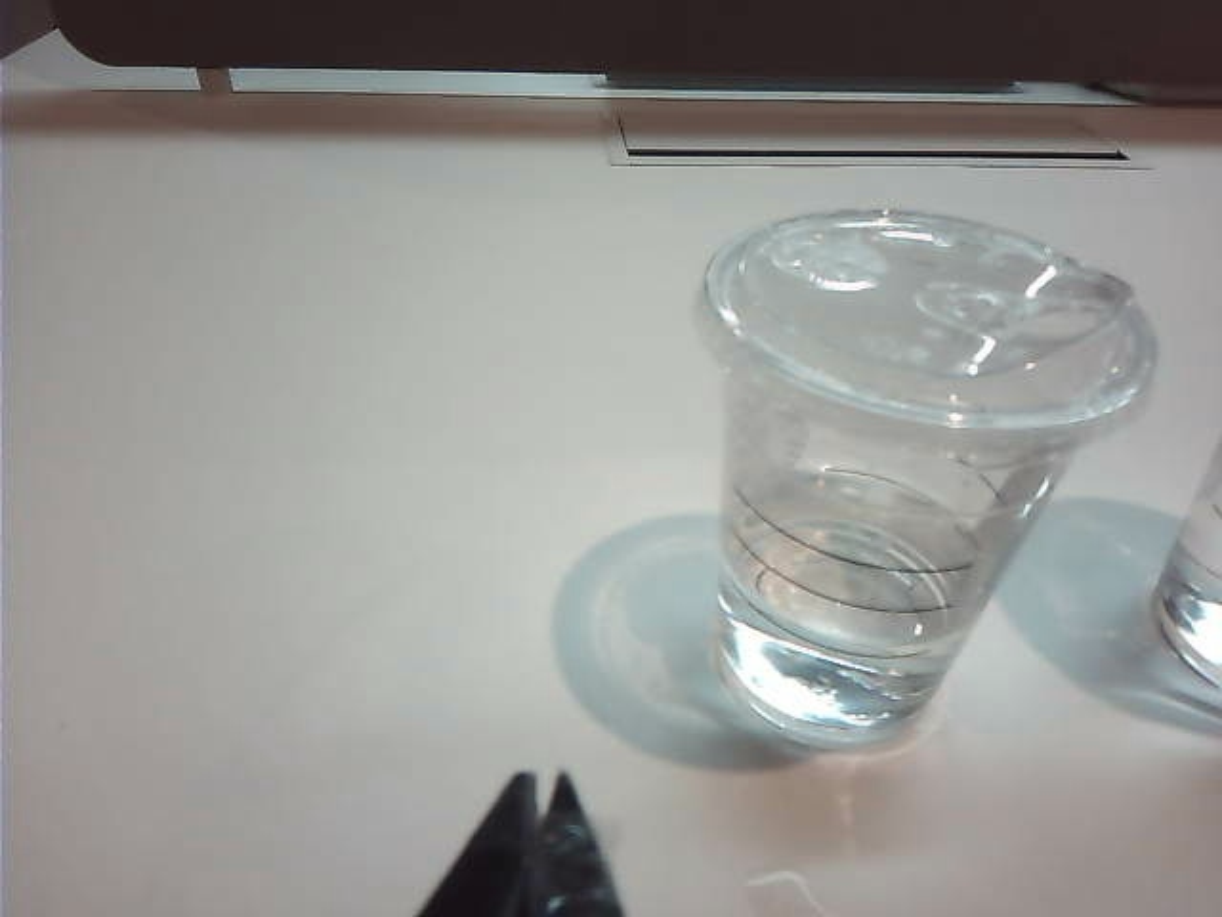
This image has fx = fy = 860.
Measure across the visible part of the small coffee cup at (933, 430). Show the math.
Actual span ≈ 12.0 cm
Edges: (921, 215), (948, 671)
Apparent span = sqrt((948 - 921)^2 + (671 - 215)^2) = 457 px
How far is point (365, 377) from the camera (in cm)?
38.0
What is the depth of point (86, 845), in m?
0.212
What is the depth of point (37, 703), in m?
0.243
